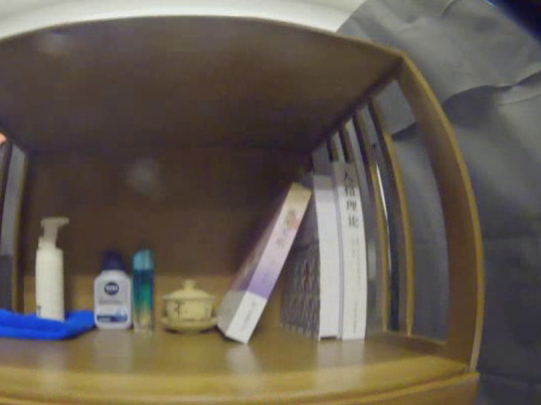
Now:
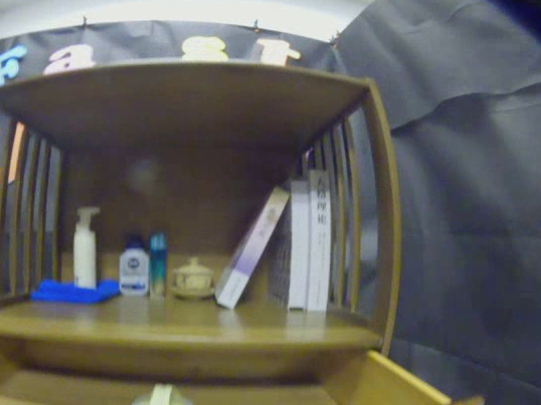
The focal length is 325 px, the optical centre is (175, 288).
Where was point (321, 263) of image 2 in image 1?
[357, 278]
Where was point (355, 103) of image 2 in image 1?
[385, 77]
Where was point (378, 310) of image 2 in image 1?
[454, 328]
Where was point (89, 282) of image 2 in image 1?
[56, 312]
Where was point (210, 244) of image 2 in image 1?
[208, 264]
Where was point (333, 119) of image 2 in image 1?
[356, 100]
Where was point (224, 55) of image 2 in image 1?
hidden
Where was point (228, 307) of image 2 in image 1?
[240, 340]
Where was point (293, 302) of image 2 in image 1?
[324, 330]
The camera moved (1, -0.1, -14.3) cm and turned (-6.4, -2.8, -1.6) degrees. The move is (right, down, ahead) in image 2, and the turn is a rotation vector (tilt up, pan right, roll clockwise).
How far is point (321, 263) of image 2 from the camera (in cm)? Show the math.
Same point in image 1: (357, 278)
Lens distortion: too large to triangulate
Depth by eye ≈ 48.9 cm
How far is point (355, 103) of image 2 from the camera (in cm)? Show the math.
Same point in image 1: (385, 77)
Lens distortion: too large to triangulate
Depth by eye ≈ 34.5 cm
